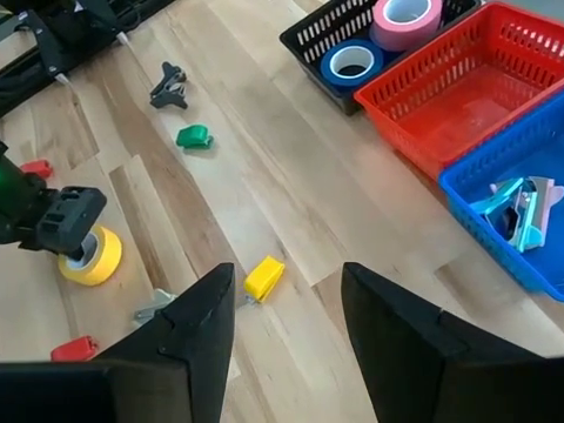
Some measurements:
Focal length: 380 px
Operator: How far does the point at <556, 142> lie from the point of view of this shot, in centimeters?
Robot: Its depth is about 33.5 centimeters.
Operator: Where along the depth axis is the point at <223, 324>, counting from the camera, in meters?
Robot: 0.084 meters from the camera.
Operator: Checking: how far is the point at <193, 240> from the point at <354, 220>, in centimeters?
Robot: That's roughly 16.1 centimeters.
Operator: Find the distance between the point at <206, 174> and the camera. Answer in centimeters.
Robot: Looks like 41.4 centimeters.
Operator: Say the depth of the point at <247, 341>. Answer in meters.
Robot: The point at <247, 341> sits about 0.332 meters away.
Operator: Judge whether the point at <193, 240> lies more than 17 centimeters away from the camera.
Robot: Yes.
